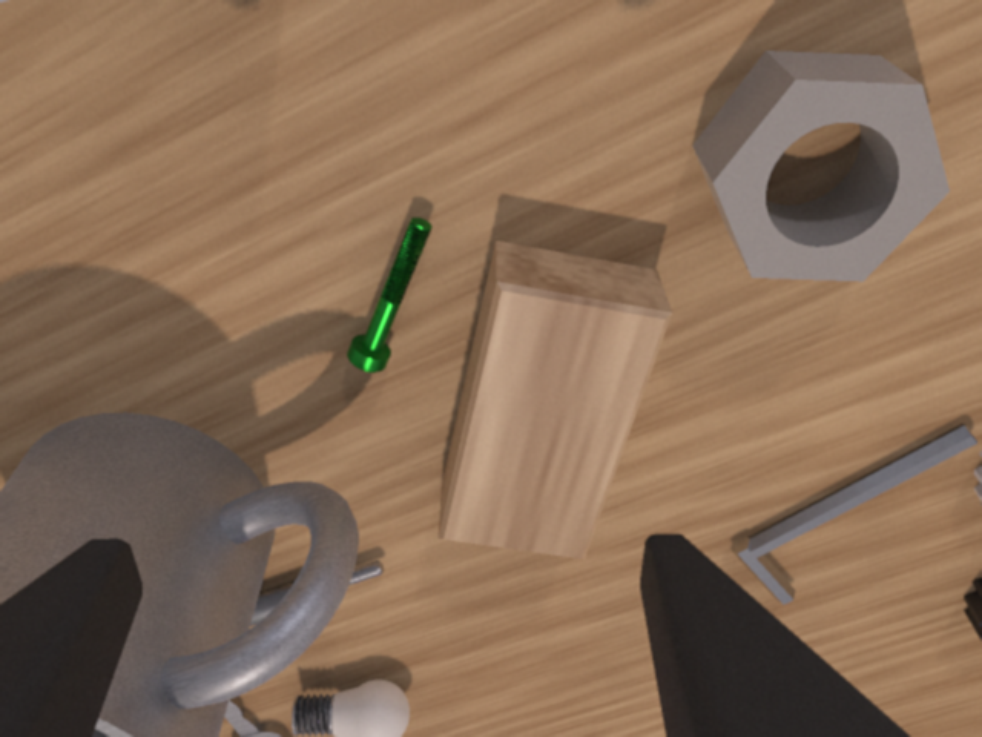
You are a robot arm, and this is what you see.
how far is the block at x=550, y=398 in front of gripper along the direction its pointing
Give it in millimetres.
Roughly 75 mm.

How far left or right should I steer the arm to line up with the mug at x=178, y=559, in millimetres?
Left: 53 mm.

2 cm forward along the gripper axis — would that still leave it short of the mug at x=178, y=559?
Yes.

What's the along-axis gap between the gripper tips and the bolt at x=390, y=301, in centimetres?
Roughly 9.0 cm.

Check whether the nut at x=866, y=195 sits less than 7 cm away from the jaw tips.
No.

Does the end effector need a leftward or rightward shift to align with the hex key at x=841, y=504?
Right.

